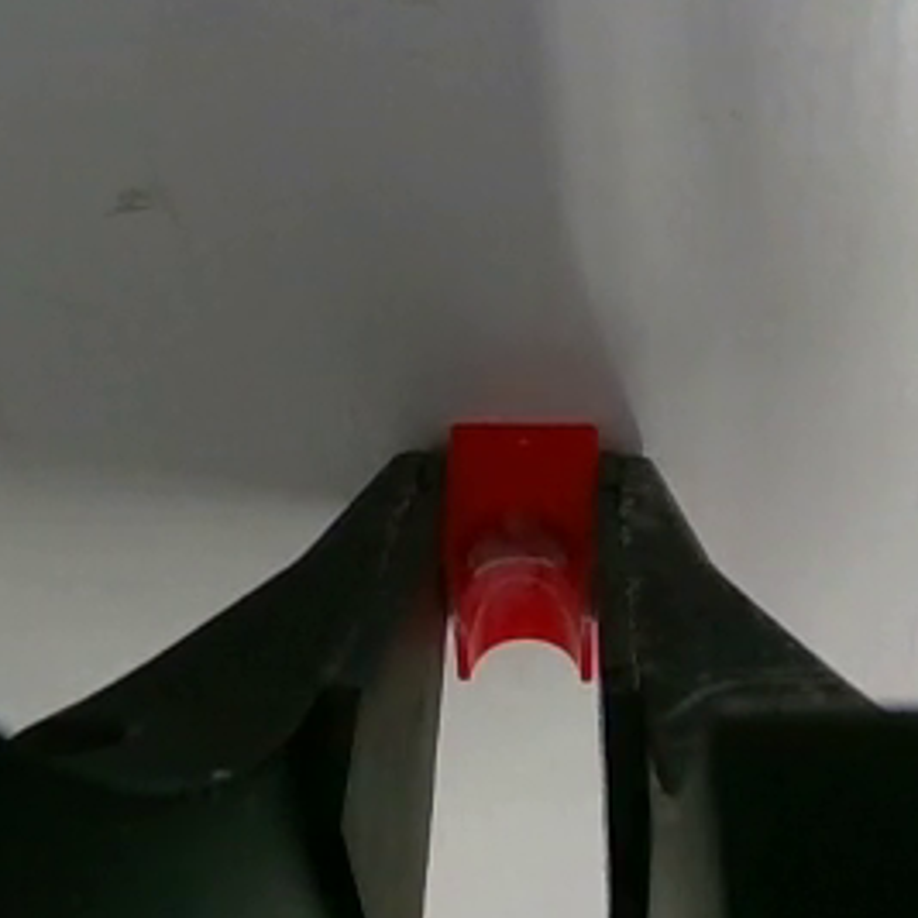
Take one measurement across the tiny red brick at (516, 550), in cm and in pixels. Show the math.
True span ≈ 1.2 cm
Endpoints: (445, 550), (593, 552)
Span in pixels = √((593 - 445)² + (552 - 550)²) = 148 px
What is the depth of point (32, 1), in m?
0.115
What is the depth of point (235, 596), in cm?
16.1
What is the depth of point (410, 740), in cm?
7.6
